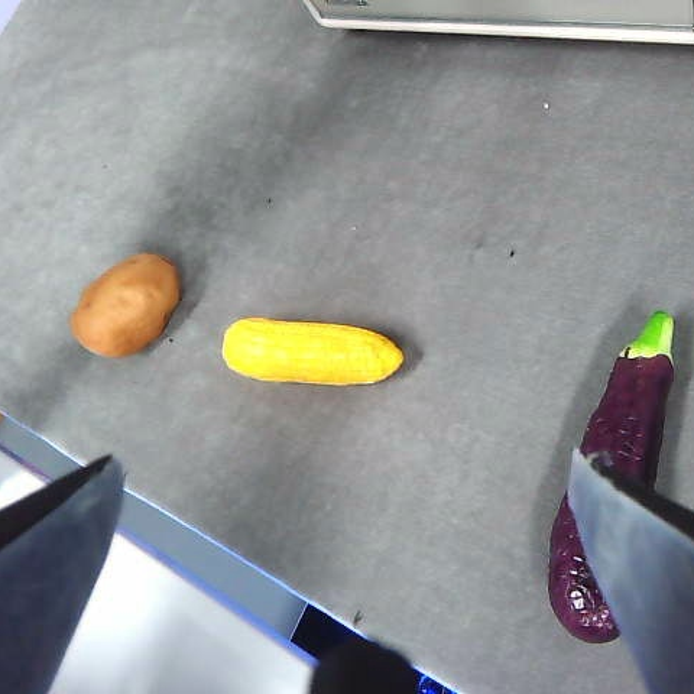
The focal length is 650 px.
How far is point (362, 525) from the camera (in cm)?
41.0
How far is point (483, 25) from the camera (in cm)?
46.6
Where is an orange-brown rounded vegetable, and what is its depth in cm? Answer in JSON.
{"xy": [127, 304], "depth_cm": 49.9}
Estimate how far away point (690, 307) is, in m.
0.37
